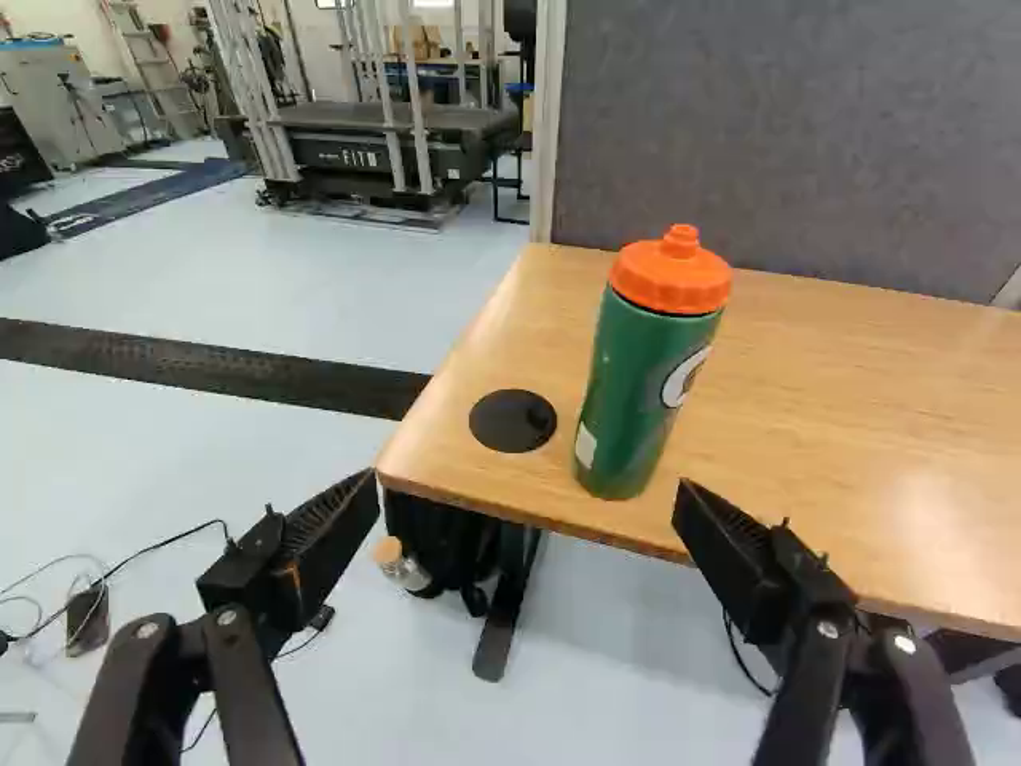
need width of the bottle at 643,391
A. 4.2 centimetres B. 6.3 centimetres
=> B. 6.3 centimetres
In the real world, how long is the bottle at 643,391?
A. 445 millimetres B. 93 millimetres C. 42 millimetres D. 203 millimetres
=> D. 203 millimetres
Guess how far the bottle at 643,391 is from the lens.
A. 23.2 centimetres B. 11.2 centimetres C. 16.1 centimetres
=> A. 23.2 centimetres
